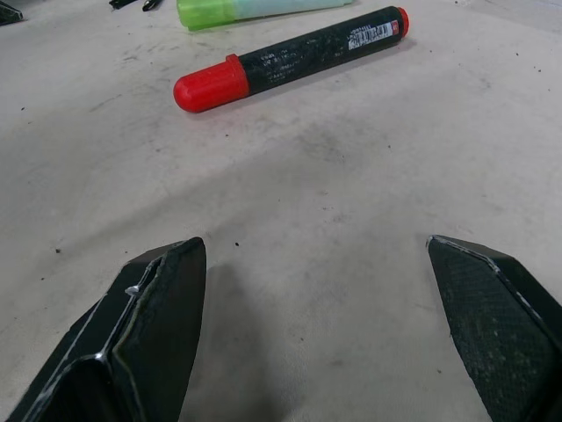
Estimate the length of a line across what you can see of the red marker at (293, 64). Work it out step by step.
True size ≈ 1.9 cm
Edge pixels: (285, 41), (298, 79)
Size in pixels = √((298 - 285)² + (79 - 41)²) = 40 px
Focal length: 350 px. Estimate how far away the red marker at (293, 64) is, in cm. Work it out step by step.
Distance = focal length · true size / size in pixels = 350 · 1.9 / 40 = 16.6 cm
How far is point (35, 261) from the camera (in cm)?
11.5
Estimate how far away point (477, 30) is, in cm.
18.6
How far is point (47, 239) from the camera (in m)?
0.121
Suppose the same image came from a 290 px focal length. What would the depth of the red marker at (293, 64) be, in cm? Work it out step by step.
Distance = focal length · true size / size in pixels = 290 · 1.9 / 40 = 13.8 cm
